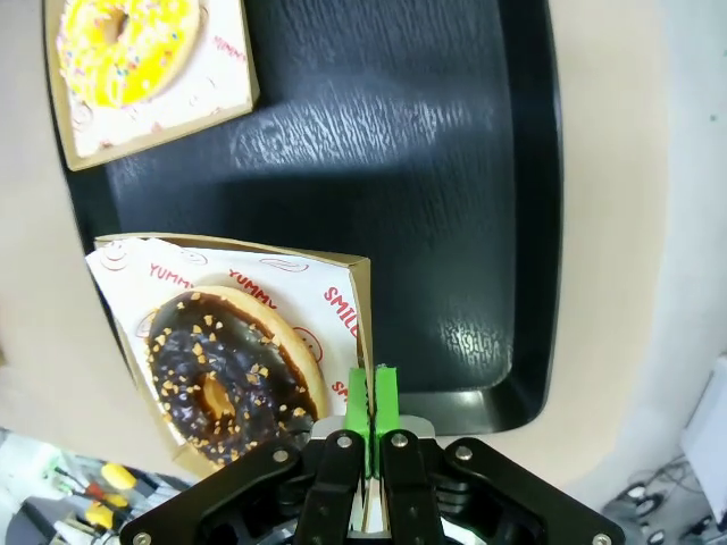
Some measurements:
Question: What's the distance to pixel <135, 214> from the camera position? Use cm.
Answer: 23.9 centimetres

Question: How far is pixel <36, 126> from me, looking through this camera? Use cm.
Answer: 22.5 centimetres

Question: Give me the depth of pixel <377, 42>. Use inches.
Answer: 7.2 inches

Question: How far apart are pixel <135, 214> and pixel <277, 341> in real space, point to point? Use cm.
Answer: 16.7 centimetres

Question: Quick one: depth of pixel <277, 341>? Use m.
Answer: 0.142 metres

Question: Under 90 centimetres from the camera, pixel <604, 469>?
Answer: No

